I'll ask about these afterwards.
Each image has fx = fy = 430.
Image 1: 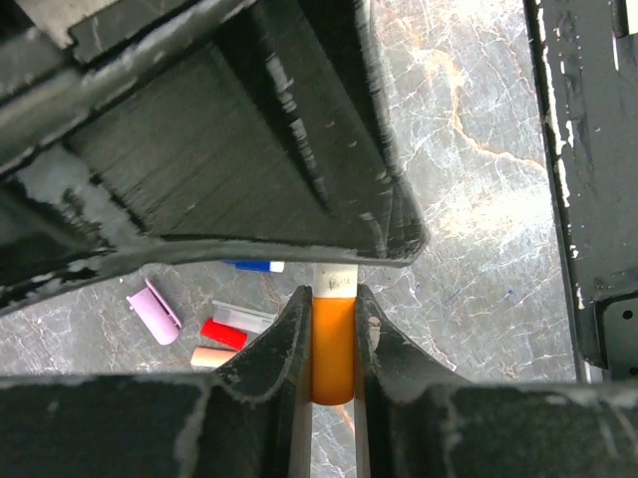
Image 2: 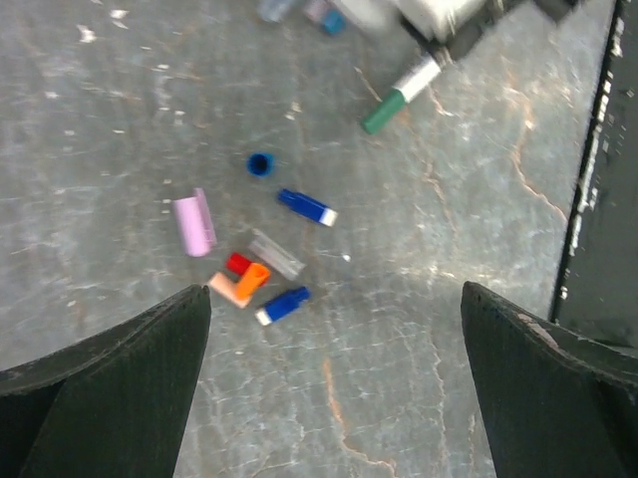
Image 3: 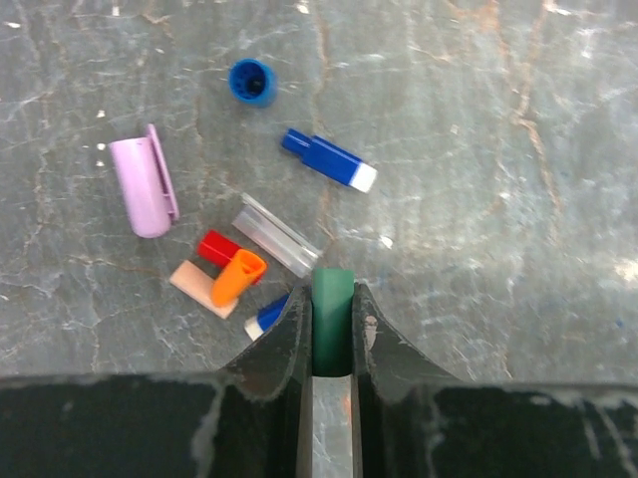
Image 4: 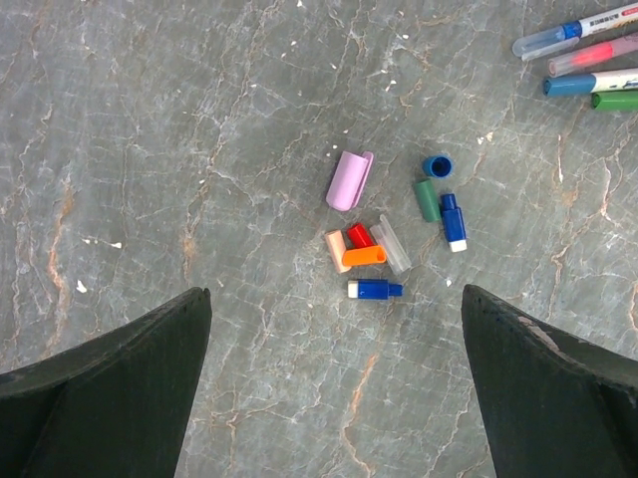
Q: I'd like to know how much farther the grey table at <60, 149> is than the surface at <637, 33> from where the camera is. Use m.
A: 0.061
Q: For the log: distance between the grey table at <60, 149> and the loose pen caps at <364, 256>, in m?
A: 0.242
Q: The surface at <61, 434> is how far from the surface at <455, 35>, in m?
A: 0.312
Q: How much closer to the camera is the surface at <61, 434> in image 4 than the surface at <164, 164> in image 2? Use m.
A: 0.230
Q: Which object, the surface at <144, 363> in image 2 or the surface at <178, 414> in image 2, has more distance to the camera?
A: surface at <178, 414> in image 2
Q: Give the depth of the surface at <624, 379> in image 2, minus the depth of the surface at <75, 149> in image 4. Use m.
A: -0.264
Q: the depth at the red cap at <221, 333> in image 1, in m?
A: 0.298
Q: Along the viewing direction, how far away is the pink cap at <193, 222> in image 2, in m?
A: 0.286
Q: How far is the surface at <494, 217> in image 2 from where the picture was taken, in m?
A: 0.309
